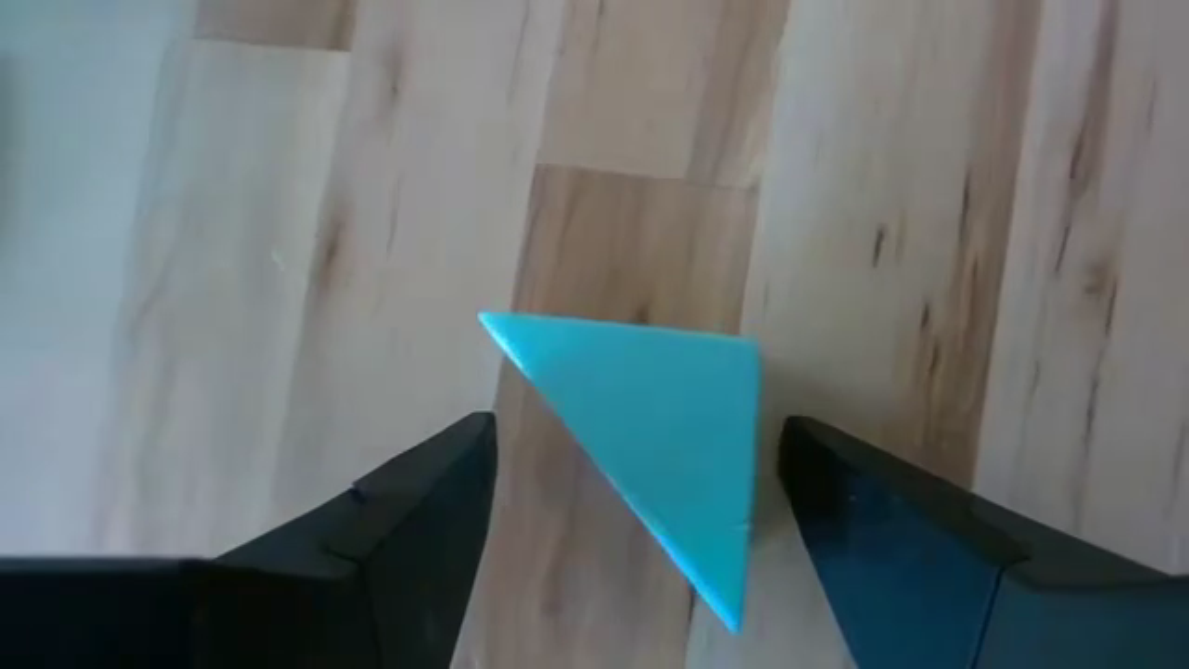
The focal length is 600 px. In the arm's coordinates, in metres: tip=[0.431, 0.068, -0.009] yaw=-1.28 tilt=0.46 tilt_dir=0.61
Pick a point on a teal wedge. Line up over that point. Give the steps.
Teal wedge: at (651, 446)
Going straight down, the gripper lands at: (654, 445)
Error right in the image ~ 0.002 m
Error up in the image ~ 0.003 m
Image right, in the arm's axes = (cos(yaw), sin(yaw)) = (cos(-1.28), sin(-1.28)) = (0.287, -0.958)
Image up, in the arm's axes = (-sin(yaw), cos(yaw)) = (0.958, 0.287)
Move = error right * image right + error up * image up = 0.002 * (0.287, -0.958) + 0.003 * (0.958, 0.287) = (0.003, -0.001) m
Target = tip + move = (0.431, 0.068) + (0.003, -0.001) = (0.434, 0.067) m
Distance to move = sqrt(0.003**2 + (-0.001)**2) = 0.003 m
Lined up before the move (within 0.02 m)? 0.003 < 0.02, so yes
